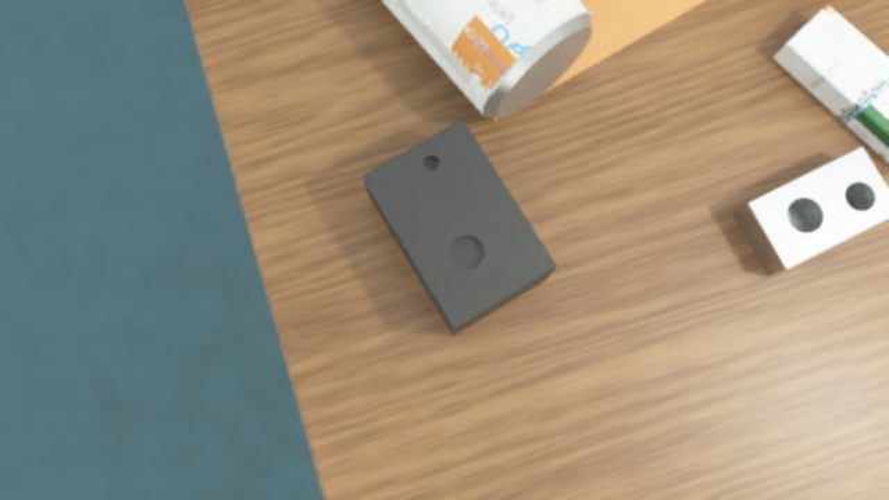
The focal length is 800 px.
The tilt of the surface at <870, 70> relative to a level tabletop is 0°.
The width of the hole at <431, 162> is 7 mm.
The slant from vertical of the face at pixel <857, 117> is 1°.
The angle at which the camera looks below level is 79°.
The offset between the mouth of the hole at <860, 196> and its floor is 18 mm.
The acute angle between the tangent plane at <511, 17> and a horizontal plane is 10°.
